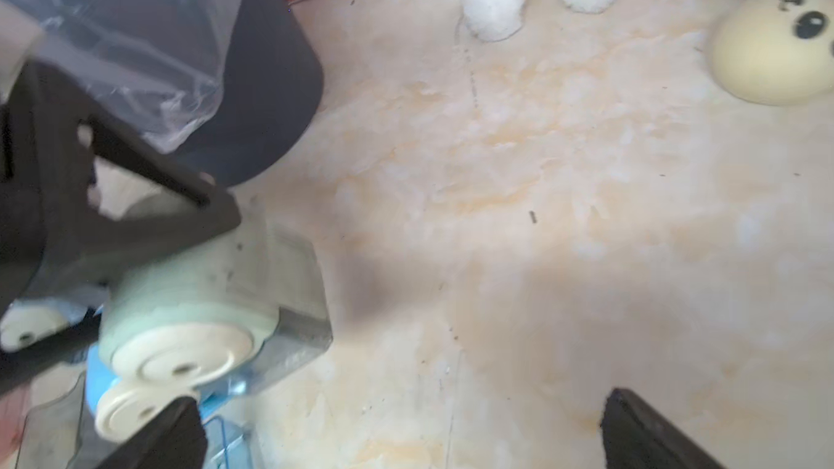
The grey sharpener near (201, 277) is located 9 cm from the end effector's fingertips.
